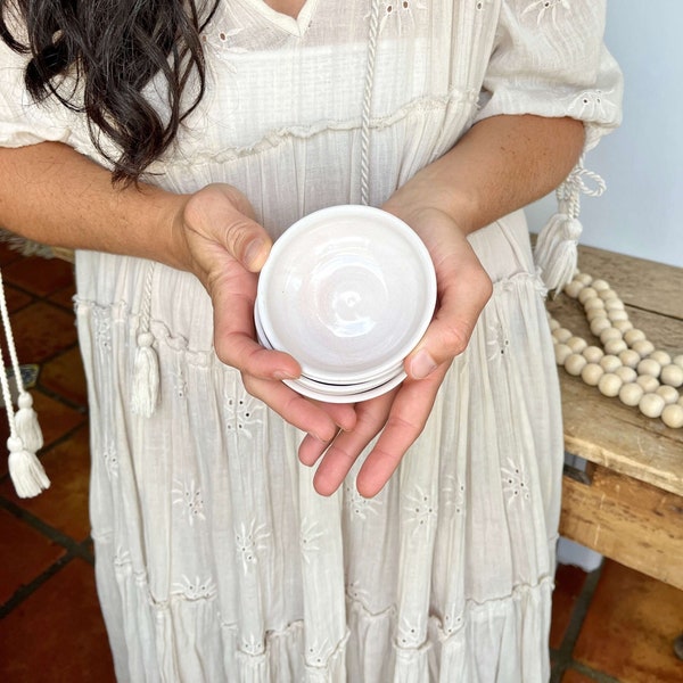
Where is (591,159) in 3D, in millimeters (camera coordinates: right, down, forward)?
(419, -305, 1167)

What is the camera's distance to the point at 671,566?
0.88 metres

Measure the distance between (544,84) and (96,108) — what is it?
1.39 feet

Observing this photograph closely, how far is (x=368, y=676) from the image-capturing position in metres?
0.81

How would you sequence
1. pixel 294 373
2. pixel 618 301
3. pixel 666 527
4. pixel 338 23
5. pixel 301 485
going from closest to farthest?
pixel 294 373
pixel 338 23
pixel 301 485
pixel 666 527
pixel 618 301

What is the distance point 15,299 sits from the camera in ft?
7.35

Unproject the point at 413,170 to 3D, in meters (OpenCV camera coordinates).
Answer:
(0.07, -0.16, 0.66)

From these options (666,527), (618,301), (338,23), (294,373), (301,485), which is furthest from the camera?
(618,301)

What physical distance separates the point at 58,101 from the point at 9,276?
77.0 inches

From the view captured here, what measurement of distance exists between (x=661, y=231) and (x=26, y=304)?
74.0 inches

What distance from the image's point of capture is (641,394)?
0.89 m

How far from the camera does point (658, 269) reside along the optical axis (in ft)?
3.83

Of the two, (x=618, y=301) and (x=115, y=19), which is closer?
(x=115, y=19)

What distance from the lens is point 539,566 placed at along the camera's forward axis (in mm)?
786

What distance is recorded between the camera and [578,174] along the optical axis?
854 mm

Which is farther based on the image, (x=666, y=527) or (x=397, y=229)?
(x=666, y=527)

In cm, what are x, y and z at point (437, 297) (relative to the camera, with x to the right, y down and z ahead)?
(7, -3, 54)

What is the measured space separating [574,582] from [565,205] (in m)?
0.79

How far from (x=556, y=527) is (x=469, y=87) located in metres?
0.54

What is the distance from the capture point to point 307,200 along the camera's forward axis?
0.65 meters

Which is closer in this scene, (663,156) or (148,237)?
(148,237)

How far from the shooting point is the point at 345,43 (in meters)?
0.59

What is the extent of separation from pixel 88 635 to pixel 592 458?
3.26 ft
